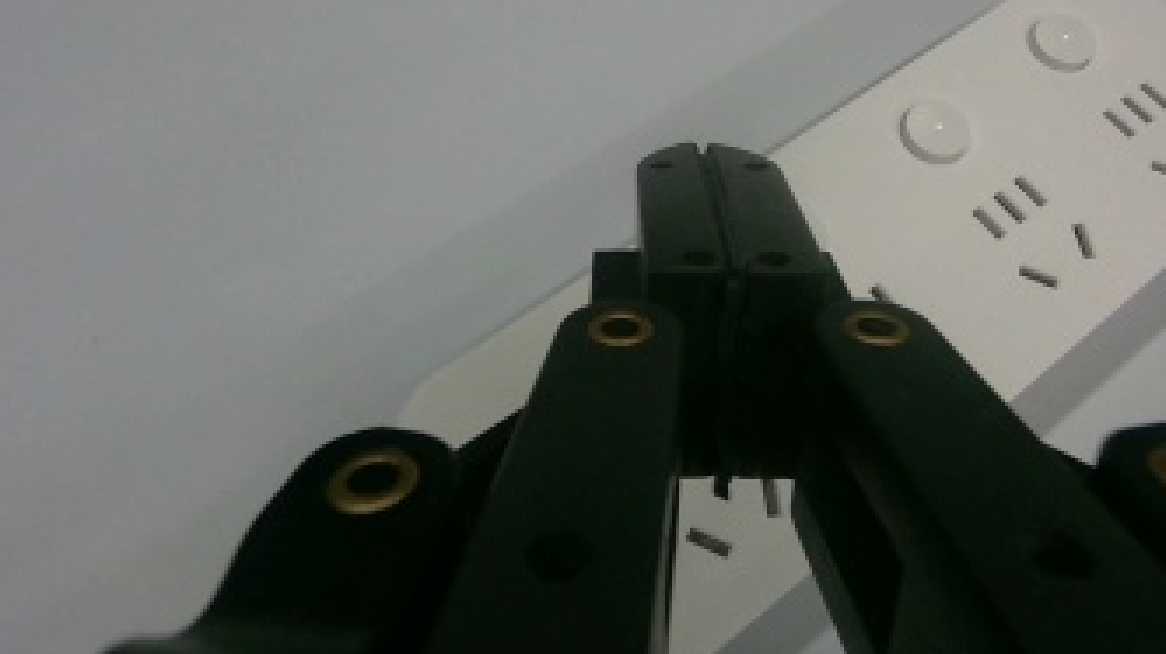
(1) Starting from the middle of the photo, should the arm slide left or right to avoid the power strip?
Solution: left
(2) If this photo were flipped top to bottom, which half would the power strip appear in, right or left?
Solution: right
